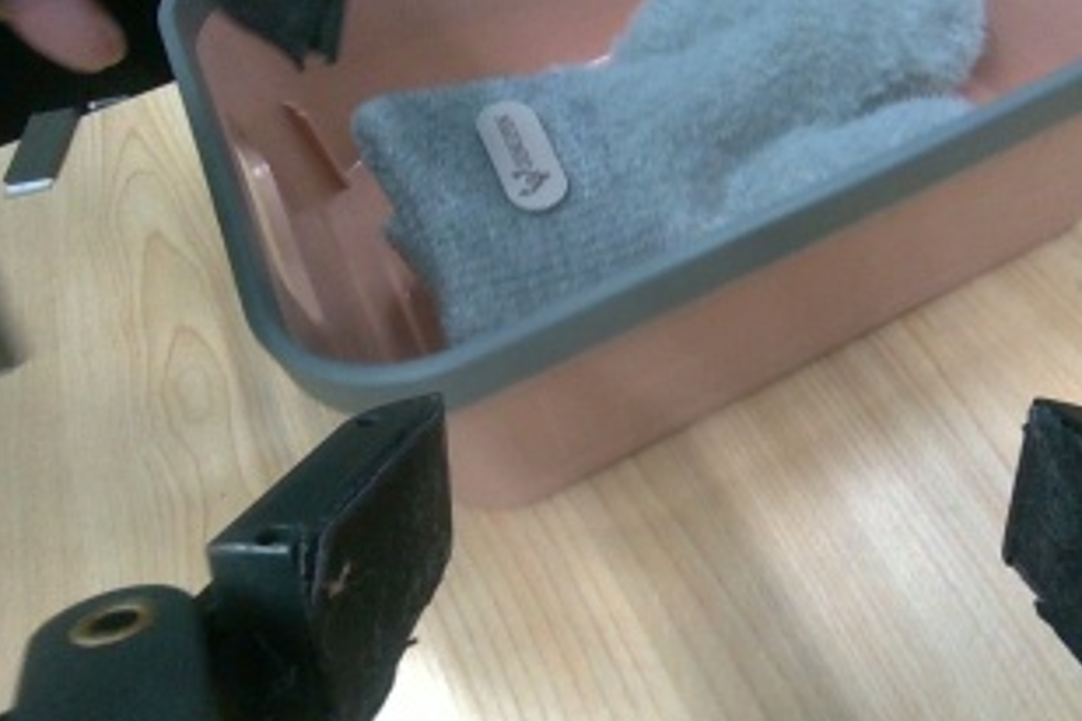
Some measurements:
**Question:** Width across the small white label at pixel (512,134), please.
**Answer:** about 1.7 centimeters

